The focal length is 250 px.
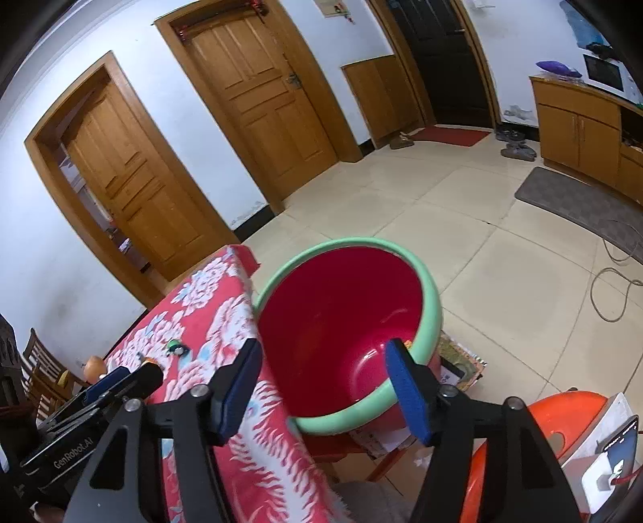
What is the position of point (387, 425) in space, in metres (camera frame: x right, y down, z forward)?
(0.111, 0.248, 0.357)

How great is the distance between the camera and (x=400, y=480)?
0.456 metres

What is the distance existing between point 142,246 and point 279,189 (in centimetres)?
139.7

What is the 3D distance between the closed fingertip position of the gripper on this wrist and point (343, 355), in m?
0.355

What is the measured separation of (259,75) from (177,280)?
6.530 feet

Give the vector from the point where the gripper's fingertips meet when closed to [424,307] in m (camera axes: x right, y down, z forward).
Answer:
(0.088, -0.012, 0.073)

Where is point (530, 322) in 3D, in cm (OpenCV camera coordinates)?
(65.8, 13.5, 56.5)

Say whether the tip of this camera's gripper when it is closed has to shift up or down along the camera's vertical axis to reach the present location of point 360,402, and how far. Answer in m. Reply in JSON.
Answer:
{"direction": "down", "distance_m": 0.059}

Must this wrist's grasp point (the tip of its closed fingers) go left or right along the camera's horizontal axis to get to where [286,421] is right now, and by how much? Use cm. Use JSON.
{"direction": "left", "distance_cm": 3.1}

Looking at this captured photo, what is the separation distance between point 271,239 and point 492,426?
1724 mm

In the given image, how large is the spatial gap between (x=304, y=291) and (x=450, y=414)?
1.057 ft

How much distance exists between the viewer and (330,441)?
315 millimetres

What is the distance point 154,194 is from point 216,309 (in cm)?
189.9

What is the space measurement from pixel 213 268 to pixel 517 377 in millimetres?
815

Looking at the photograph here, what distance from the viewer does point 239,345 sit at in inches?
10.33

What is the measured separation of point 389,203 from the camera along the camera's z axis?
4.472 feet

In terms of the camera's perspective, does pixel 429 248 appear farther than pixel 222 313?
Yes

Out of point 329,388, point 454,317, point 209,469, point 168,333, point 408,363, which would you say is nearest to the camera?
point 209,469

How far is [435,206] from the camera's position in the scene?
3.809ft

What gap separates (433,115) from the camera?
2.049 metres

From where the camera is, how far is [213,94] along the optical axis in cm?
128.2

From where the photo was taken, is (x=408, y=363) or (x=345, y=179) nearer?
(x=408, y=363)

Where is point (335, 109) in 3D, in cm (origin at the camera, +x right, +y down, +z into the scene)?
(11.3, -145.2, 174.3)

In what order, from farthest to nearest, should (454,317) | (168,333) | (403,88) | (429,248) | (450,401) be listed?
(403,88), (429,248), (454,317), (168,333), (450,401)

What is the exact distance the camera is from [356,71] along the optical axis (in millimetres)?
1595

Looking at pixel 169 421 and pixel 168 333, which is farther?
pixel 168 333

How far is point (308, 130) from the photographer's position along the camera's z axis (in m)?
1.979
